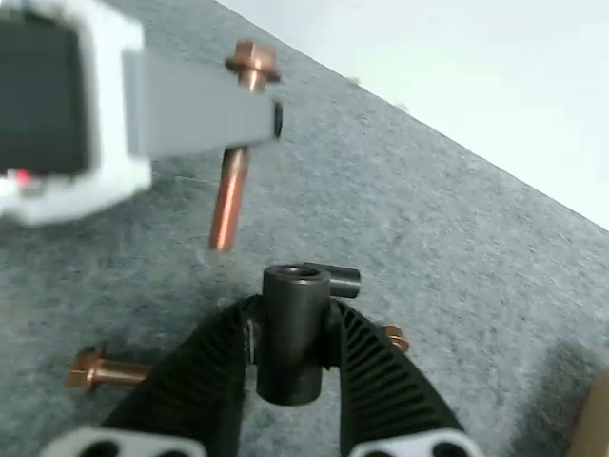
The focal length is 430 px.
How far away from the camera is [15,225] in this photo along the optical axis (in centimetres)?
22.8

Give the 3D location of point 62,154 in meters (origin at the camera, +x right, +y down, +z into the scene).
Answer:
(-0.051, -0.015, 0.087)

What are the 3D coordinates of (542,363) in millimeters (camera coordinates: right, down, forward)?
(140, 83, 266)

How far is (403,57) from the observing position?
438 mm

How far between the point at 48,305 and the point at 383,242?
0.204 m

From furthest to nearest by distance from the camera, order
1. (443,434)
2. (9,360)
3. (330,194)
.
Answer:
1. (330,194)
2. (9,360)
3. (443,434)

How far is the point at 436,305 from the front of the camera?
0.276 metres

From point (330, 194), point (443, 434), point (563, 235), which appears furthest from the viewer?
point (563, 235)

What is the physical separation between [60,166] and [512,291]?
0.296 m

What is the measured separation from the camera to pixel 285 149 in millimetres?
350

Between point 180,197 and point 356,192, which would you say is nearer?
point 180,197

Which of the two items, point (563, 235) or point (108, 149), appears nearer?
point (108, 149)

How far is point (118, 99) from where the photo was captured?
0.307ft

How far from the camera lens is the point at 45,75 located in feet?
0.272

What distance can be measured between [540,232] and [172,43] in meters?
0.385

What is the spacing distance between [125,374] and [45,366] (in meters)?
0.035

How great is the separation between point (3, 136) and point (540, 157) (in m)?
0.433

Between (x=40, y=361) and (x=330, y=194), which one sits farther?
(x=330, y=194)

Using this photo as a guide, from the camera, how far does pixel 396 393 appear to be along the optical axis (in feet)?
0.295

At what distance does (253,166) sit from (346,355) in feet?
0.780

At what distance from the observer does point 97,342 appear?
19.7cm

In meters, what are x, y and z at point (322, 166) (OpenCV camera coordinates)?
(0.005, -0.051, 0.349)

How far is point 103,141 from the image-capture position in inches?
3.60
